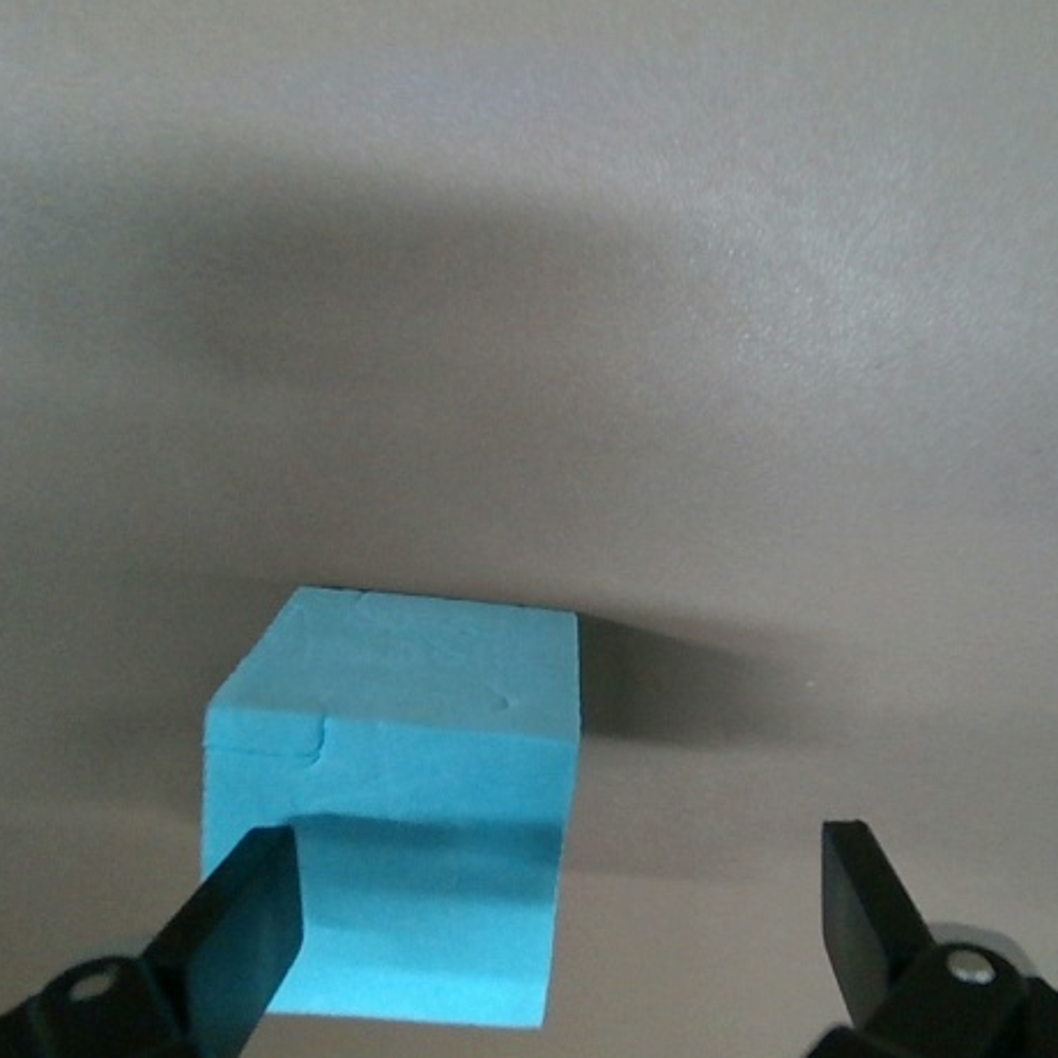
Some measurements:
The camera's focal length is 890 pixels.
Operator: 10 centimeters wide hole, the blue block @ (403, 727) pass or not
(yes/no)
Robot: yes
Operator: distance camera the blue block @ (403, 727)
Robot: about 14.6 centimeters
